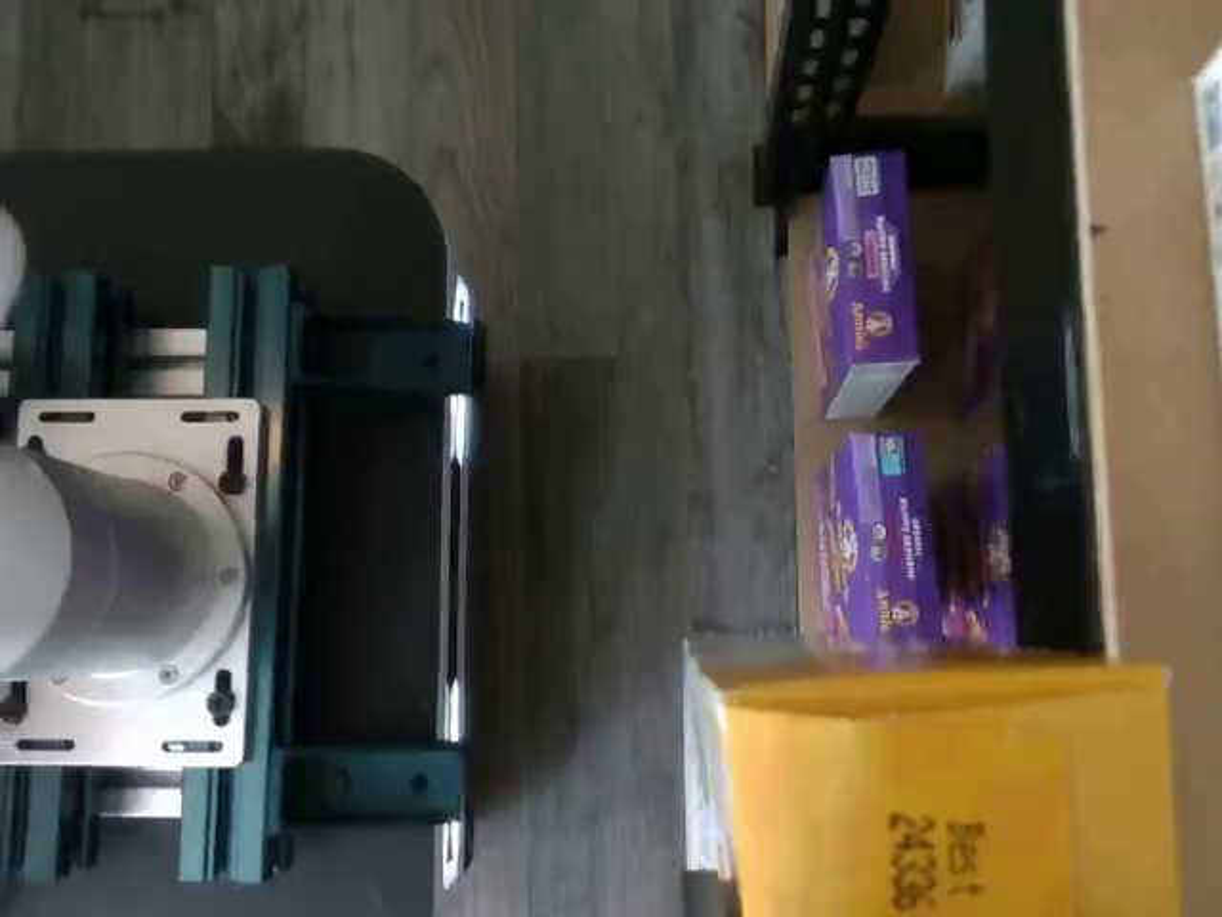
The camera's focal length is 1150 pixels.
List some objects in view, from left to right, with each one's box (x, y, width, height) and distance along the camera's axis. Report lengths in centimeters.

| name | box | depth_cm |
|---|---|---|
| black metal shelf | [754, 0, 350, 651] | 32.0 |
| purple food box | [811, 151, 107, 267] | 73.6 |
| purple food box | [813, 434, 128, 216] | 71.0 |

